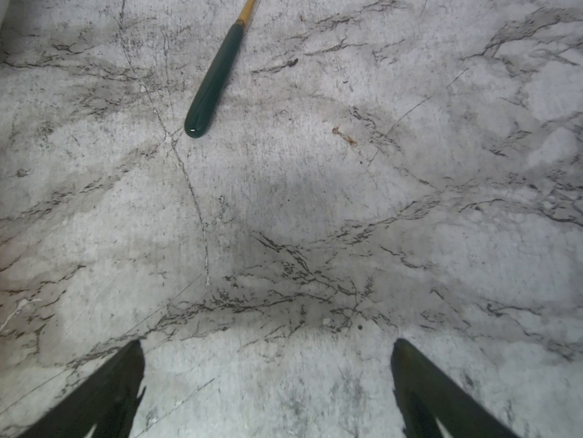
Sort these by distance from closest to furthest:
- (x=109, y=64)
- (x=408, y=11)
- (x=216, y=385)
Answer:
1. (x=216, y=385)
2. (x=109, y=64)
3. (x=408, y=11)

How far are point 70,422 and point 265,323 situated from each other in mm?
101

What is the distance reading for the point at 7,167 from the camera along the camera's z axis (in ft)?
0.503

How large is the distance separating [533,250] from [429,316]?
7.8 centimetres

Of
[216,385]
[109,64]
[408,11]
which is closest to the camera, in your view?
[216,385]

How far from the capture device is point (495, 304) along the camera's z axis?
16.5cm

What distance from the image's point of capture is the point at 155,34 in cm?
18.1

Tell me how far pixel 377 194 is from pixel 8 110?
0.857ft

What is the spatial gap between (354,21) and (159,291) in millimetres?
227

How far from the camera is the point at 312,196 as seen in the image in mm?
168

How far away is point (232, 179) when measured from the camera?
16.5 cm

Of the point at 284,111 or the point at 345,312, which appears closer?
the point at 345,312

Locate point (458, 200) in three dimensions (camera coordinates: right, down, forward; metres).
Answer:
(0.107, -0.011, 0.176)

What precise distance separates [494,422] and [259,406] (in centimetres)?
11.3

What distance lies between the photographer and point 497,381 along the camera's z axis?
0.516 ft

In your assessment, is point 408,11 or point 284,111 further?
point 408,11

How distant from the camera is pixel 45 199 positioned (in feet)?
0.498

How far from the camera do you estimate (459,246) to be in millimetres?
170

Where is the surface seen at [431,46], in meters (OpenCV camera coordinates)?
(0.103, -0.120, 0.198)

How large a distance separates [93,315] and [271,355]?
107mm

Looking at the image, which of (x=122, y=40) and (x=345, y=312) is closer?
(x=345, y=312)

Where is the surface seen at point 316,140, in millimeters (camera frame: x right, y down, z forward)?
(16, -50, 176)

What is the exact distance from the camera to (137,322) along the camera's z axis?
0.144m
